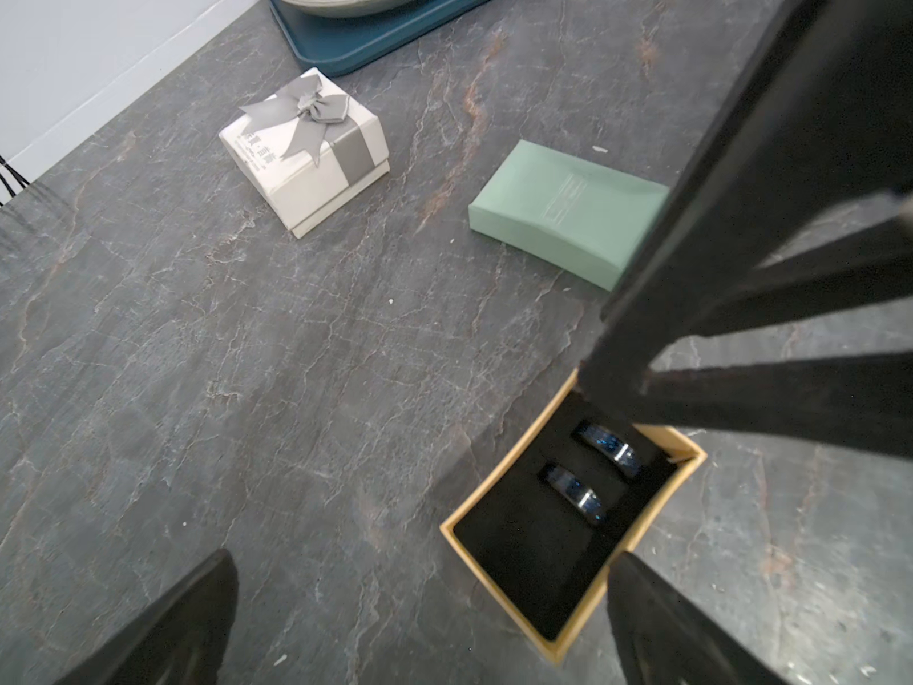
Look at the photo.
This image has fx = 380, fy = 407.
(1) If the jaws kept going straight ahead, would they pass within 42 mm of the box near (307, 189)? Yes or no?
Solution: No
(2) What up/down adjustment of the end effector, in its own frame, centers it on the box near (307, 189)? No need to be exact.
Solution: Move the gripper 6 cm up.
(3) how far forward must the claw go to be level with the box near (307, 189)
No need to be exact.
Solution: Close to 17 cm.
